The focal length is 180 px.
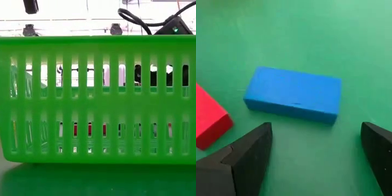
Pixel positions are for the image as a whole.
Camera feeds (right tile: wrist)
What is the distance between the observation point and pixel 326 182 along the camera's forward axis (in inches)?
3.76

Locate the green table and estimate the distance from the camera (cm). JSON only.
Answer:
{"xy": [286, 33], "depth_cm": 17.7}

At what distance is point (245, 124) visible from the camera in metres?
0.118

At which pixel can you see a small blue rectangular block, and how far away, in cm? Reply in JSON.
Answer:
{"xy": [293, 95], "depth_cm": 11.1}

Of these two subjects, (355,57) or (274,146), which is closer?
(274,146)

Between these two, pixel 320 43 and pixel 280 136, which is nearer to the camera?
pixel 280 136

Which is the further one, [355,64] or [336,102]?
[355,64]

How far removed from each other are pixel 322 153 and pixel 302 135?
0.67 inches

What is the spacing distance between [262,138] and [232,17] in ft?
0.529

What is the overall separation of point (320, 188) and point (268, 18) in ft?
0.566

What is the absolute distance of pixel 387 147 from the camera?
0.077 m

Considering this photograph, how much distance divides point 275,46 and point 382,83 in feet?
0.321

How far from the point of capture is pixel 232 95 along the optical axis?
0.132m

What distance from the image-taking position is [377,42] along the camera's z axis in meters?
0.166

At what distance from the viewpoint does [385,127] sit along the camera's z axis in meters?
0.114

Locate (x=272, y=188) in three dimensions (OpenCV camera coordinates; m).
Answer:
(-0.012, 0.049, 0.095)

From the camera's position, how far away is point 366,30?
17.7cm

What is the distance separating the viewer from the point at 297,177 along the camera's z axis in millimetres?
98

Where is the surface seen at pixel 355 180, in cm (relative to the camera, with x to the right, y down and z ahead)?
(3.4, 4.6, 9.6)
